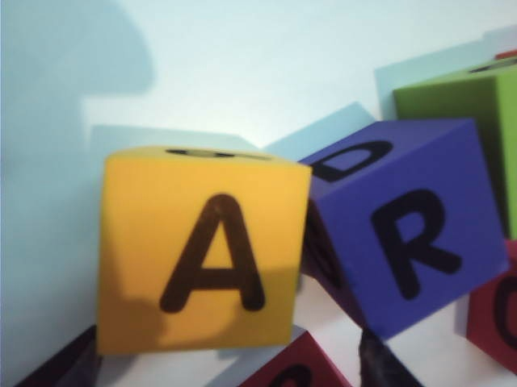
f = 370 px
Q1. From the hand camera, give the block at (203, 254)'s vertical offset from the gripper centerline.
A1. Up 2.2 centimetres

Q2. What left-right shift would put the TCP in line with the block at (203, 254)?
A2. Left 0.6 centimetres

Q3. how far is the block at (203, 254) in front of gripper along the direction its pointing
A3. 0.8 centimetres

